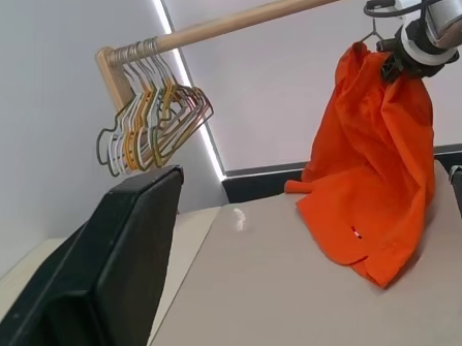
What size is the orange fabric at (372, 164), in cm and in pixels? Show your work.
Real size ~ 24.7 cm
Edge pixels: (332, 259), (410, 78)
Size in the image = sqrt((410 - 332)**2 + (259 - 78)**2) = 197 px
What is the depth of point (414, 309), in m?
0.379
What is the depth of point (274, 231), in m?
0.593
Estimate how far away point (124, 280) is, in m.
0.069
